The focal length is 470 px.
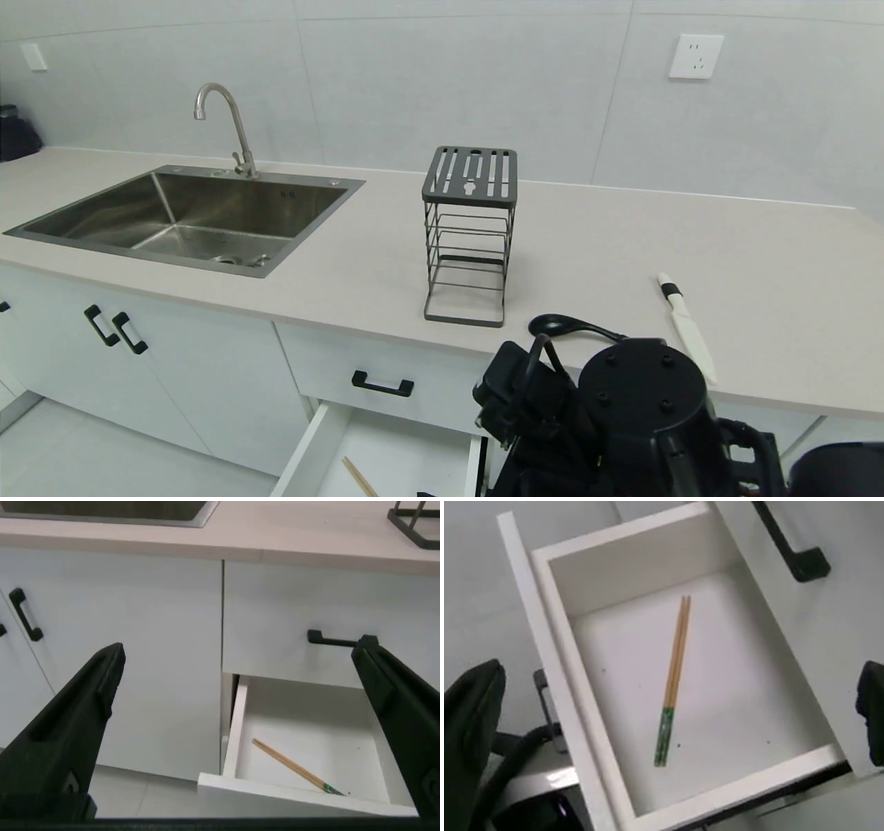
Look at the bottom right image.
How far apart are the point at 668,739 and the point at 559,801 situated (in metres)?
0.212

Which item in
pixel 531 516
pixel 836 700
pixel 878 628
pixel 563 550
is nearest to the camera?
pixel 878 628

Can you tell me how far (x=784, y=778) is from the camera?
16.19 inches

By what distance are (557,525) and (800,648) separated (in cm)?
78.3

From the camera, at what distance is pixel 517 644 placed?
945mm

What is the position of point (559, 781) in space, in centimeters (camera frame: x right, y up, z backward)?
(-15.2, -16.7, -65.5)

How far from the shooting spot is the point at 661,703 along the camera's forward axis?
58.2 cm

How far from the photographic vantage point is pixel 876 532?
25.8 centimetres

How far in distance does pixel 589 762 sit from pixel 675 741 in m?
0.191

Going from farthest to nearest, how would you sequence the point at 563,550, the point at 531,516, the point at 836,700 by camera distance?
the point at 531,516 > the point at 563,550 > the point at 836,700

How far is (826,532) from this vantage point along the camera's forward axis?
30.3 cm

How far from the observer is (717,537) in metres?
0.570

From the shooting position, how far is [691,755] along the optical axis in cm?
55.6

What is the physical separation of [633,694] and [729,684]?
0.120m

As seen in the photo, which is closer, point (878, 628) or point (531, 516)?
point (878, 628)

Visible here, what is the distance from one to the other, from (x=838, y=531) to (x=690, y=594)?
1.100 ft

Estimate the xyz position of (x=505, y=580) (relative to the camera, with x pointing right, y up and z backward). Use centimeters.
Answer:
(-34.2, 18.3, -100.1)

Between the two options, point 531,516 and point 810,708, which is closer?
point 810,708

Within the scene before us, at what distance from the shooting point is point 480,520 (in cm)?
105.5

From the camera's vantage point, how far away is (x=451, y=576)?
39.92 inches

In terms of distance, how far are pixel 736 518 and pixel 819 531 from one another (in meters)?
0.130

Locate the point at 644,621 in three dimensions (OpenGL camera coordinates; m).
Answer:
(-0.027, 0.057, -0.615)

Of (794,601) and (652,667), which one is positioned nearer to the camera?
(794,601)
